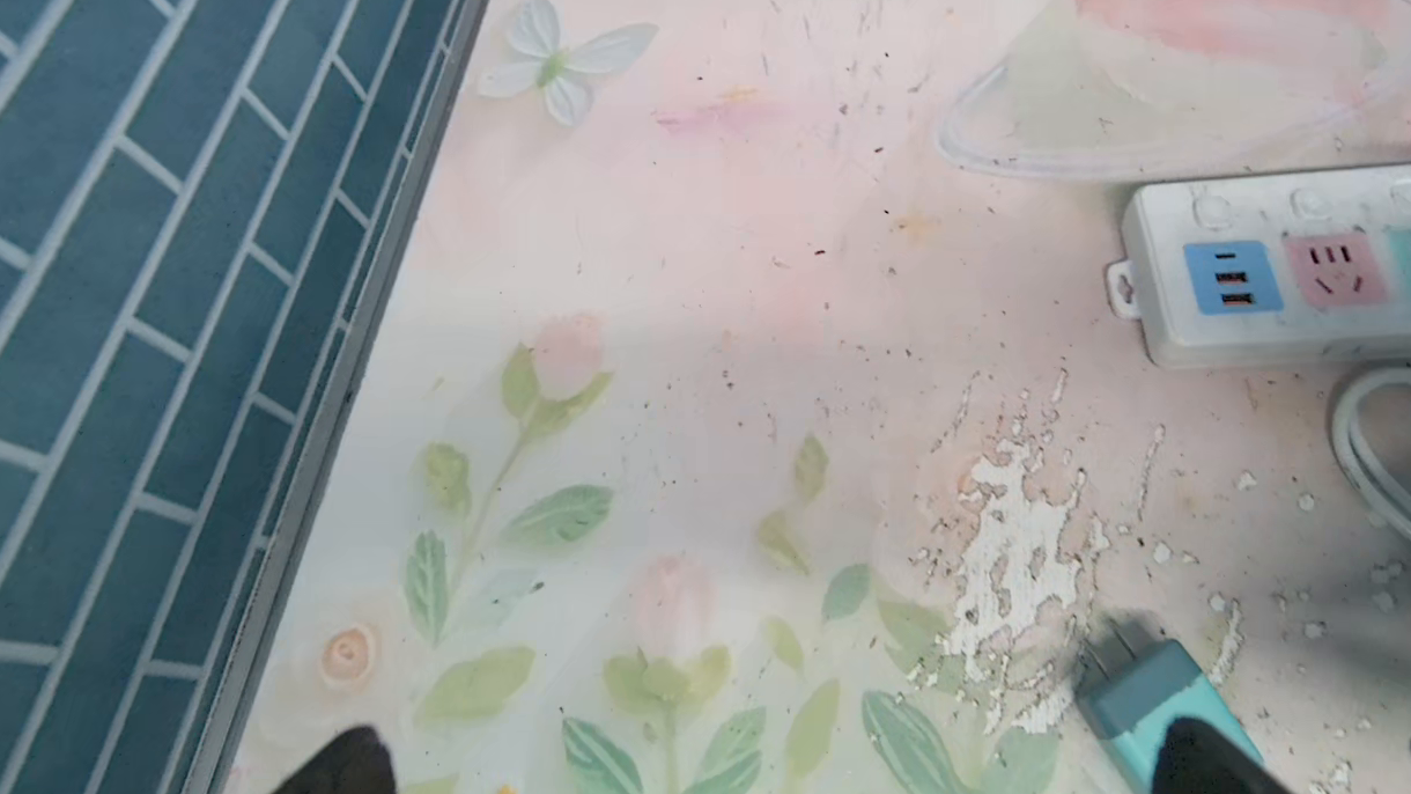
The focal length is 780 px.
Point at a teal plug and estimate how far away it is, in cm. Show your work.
Location: (1146, 683)
Edge pixels: (1107, 749), (1209, 681)
Size in pixels = sqrt((1209 - 1107)**2 + (749 - 681)**2) = 123 px
Physical size ~ 4.4 cm
Distance from the camera = focal length * physical size / size in pixels = 780 * 4.4 / 123 = 27.9 cm
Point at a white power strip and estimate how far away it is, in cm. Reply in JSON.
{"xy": [1323, 263], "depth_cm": 33.9}
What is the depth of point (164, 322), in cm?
36.8
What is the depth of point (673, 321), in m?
0.408
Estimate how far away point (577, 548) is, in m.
0.360
